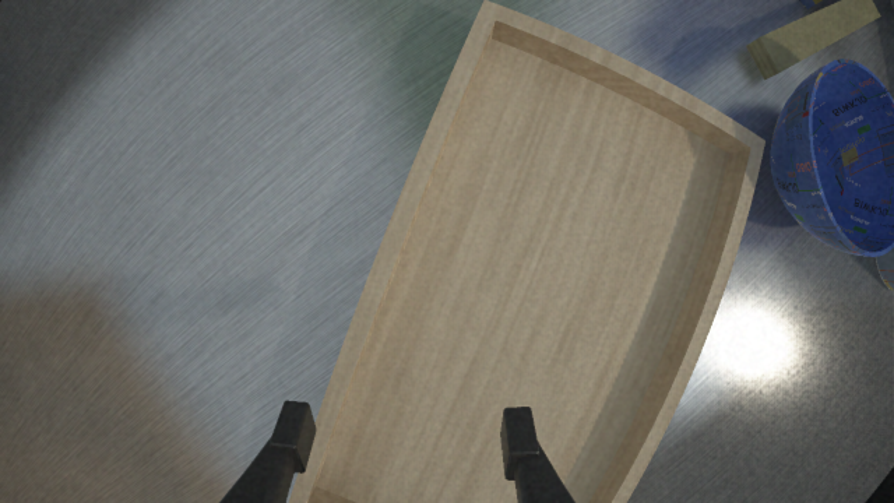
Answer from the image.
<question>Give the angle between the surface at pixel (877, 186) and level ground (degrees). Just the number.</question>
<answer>71</answer>
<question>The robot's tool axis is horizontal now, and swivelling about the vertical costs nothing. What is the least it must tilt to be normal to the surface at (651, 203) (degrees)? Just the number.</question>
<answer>90</answer>
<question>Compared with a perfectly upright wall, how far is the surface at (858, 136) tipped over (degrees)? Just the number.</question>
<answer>26</answer>
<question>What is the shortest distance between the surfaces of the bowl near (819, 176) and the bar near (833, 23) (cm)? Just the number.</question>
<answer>1.4</answer>
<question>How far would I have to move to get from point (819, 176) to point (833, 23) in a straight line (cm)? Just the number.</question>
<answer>10.3</answer>
